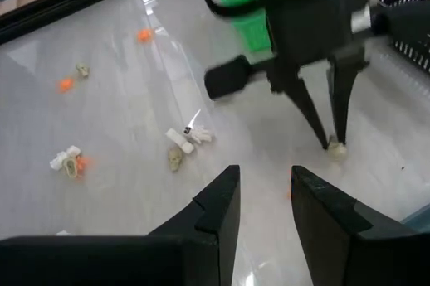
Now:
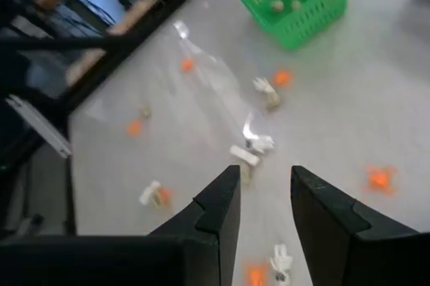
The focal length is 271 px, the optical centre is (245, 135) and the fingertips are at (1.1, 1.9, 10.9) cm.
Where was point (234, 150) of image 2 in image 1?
[171, 134]
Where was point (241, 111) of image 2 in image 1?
[187, 98]
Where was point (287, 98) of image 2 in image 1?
[239, 97]
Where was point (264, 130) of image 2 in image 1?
[206, 121]
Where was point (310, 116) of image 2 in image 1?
[256, 119]
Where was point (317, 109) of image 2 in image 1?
[264, 114]
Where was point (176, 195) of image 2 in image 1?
[95, 166]
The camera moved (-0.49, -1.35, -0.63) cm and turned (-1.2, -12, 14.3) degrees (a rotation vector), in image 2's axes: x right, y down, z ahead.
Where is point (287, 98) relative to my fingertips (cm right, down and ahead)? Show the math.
Match in image 1: (239, 97)
Lens distortion: small
Corrected for the turn = (239, 97) rotated by (1.2, 12, -14.3) degrees = (286, 86)
Disparity in y = 86 - 98 = -12 px
Pixels from centre = 86 - 135 = -49 px
Depth = (focal length · move down - pixels from centre · move ahead) / disparity = (271 · (-1.35) - (-49) · (-0.63)) / (-12) = (-365.85 - 30.87) / (-12) = -396.72 / (-12) = 33.1 cm
Right of the camera = (x - centre x) · depth / focal length = (287 - 245) · 33.1 / 271 = 5.1 cm
Down from the camera = (y - centre y) · depth / focal length = (98 - 135) · 33.1 / 271 = -4.5 cm
Offset = (right, down, depth) - fingertips = (5.1, -4.5, 33.1) - (1.1, 1.9, 10.9) = (4.0, -6.4, 22.2) cm
Between the fingers? no
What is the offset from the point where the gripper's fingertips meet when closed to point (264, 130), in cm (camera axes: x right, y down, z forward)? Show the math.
Match in image 1: (206, 121)
Lens distortion: small
Corrected for the turn = (206, 121) rotated by (1.2, 12, -14.3) degrees = (260, 118)
Disparity in y = 118 - 130 = -12 px
Pixels from centre = 118 - 135 = -17 px
Depth = (focal length · move down - pixels from centre · move ahead) / disparity = (271 · (-1.35) - (-17) · (-0.63)) / (-12) = (-365.85 - 10.71) / (-12) = -376.56 / (-12) = 31.4 cm
Right of the camera = (x - centre x) · depth / focal length = (264 - 245) · 31.4 / 271 = 2.2 cm
Down from the camera = (y - centre y) · depth / focal length = (130 - 135) · 31.4 / 271 = -0.6 cm
Offset = (right, down, depth) - fingertips = (2.2, -0.6, 31.4) - (1.1, 1.9, 10.9) = (1.1, -2.5, 20.5) cm
Between the fingers? no
